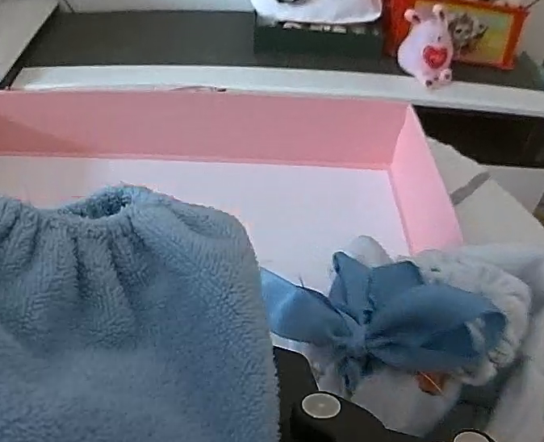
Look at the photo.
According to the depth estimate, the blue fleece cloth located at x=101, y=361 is 6.5 cm from the camera.
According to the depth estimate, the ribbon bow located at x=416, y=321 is 12.2 cm from the camera.
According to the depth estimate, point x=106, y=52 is 104.9 cm from the camera.
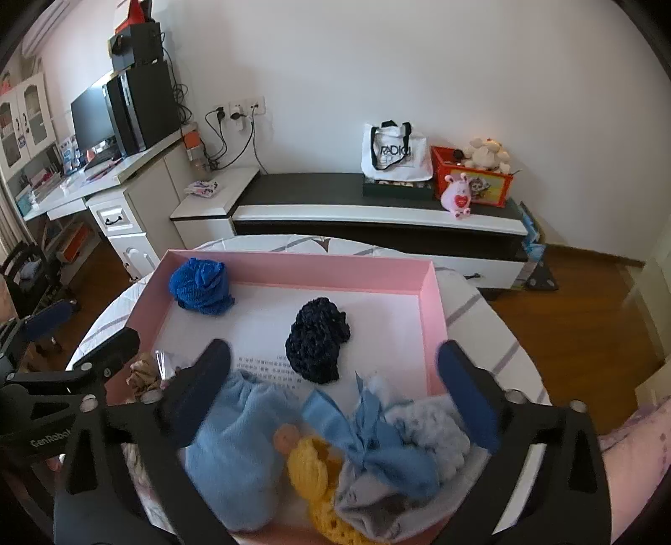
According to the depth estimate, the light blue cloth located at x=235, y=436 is 12.2 cm from the camera.
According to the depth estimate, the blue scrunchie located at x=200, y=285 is 22.7 cm from the camera.
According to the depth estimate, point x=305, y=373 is 19.7 cm from the camera.
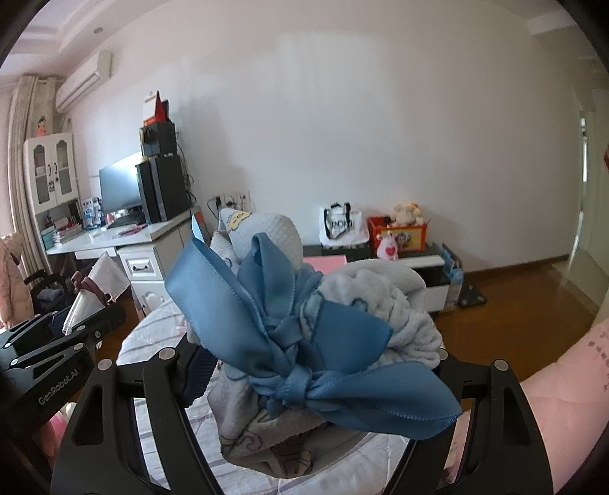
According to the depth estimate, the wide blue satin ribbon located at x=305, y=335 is 6.2 cm from the camera.
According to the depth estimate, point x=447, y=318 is 132.4 cm from the camera.
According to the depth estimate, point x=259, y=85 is 125.2 cm from the camera.
